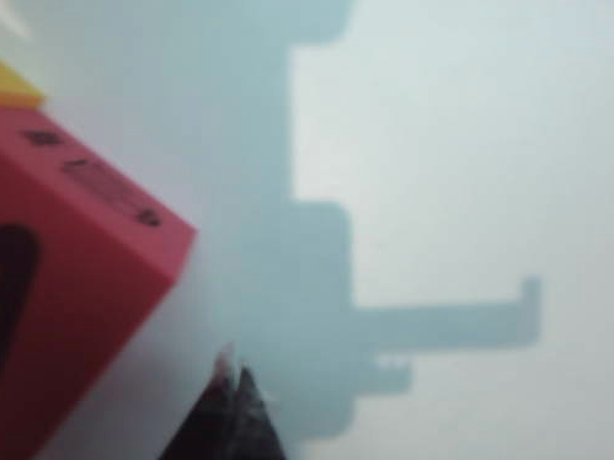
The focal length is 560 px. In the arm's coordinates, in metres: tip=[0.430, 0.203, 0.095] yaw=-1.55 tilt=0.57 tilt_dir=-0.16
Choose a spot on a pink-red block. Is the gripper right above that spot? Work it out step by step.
Pink-red block: pixel (30, 256)
Spot straight below the gripper: (233, 302)
Offset right in the image ≈ -0.036 m
Offset up in the image ≈ 0.021 m
Image right, in the arm's axes = (cos(yaw), sin(yaw)) = (cos(-1.55), sin(-1.55)) = (0.021, -1.000)
Image up, in the arm's axes = (-sin(yaw), cos(yaw)) = (1.000, 0.021)
Move = offset right × image right + offset up × image up = -0.036 × (0.021, -1.000) + 0.021 × (1.000, 0.021) = (0.020, 0.036) m
Goal = tip + move = (0.430, 0.203) + (0.020, 0.036) = (0.450, 0.239) m
Distance to move = √(0.020² + 0.036²) = 0.041 m
Lined up (within 0.02 m)? 0.041 ≥ 0.02, so no
